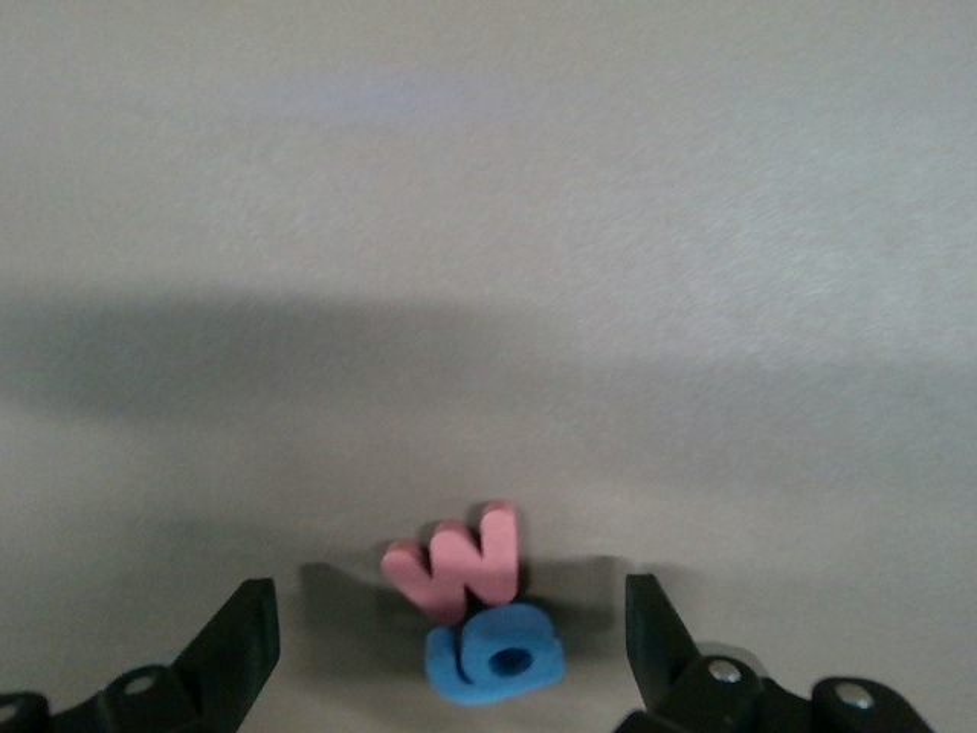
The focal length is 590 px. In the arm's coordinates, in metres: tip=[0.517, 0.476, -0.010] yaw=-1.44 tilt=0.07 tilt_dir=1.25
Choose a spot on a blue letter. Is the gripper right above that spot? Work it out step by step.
Blue letter: at (492, 658)
Where the gripper would land: (453, 584)
Offset right in the image ≈ 0.011 m
Offset up in the image ≈ -0.014 m
Image right, in the arm's axes = (cos(yaw), sin(yaw)) = (cos(-1.44), sin(-1.44)) = (0.130, -0.991)
Image up, in the arm's axes = (-sin(yaw), cos(yaw)) = (0.991, 0.130)
Move = offset right × image right + offset up × image up = 0.011 × (0.130, -0.991) + (-0.014) × (0.991, 0.130) = (-0.012, -0.013) m
New position = tip + move = (0.517, 0.476) + (-0.012, -0.013) = (0.505, 0.463) m
Distance to move = √((-0.012)² + (-0.013)²) = 0.018 m
Lined up (within 0.02 m)? 0.018 < 0.02, so yes
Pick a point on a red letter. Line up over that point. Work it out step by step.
Red letter: at (455, 565)
Where the gripper would land: (453, 584)
Offset right in the image ≈ 0.002 m
Offset up in the image ≈ 0.011 m
Image right, in the arm's axes = (cos(yaw), sin(yaw)) = (cos(-1.44), sin(-1.44)) = (0.130, -0.991)
Image up, in the arm's axes = (-sin(yaw), cos(yaw)) = (0.991, 0.130)
Move = offset right × image right + offset up × image up = 0.002 × (0.130, -0.991) + 0.011 × (0.991, 0.130) = (0.011, -0.001) m
New position = tip + move = (0.517, 0.476) + (0.011, -0.001) = (0.528, 0.475) m
Distance to move = √(0.011² + (-0.001)²) = 0.011 m
Lined up already (within 0.02 m)? 0.011 < 0.02, so yes
